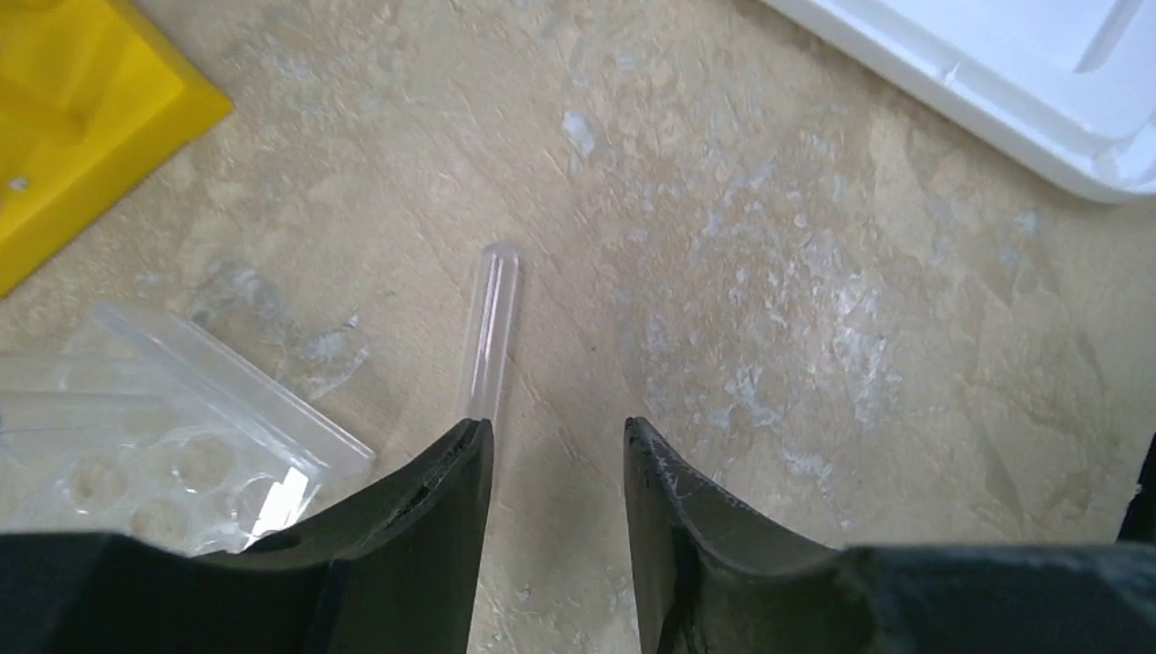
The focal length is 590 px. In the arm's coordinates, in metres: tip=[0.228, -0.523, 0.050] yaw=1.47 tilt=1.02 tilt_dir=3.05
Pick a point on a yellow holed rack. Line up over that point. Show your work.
Yellow holed rack: at (107, 98)
Spot straight below the gripper: (562, 429)
Error right in the picture ≈ -0.137 m
Error up in the picture ≈ 0.097 m
Picture right, in the arm's axes = (cos(yaw), sin(yaw)) = (cos(1.47), sin(1.47)) = (0.101, 0.995)
Picture up, in the arm's axes = (-sin(yaw), cos(yaw)) = (-0.995, 0.101)
Move = error right × picture right + error up × picture up = -0.137 × (0.101, 0.995) + 0.097 × (-0.995, 0.101) = (-0.110, -0.127) m
Goal = tip + move = (0.228, -0.523) + (-0.110, -0.127) = (0.118, -0.650) m
Distance to move = √((-0.110)² + (-0.127)²) = 0.168 m
Lined up to begin with (within 0.02 m)? 0.168 ≥ 0.02, so no
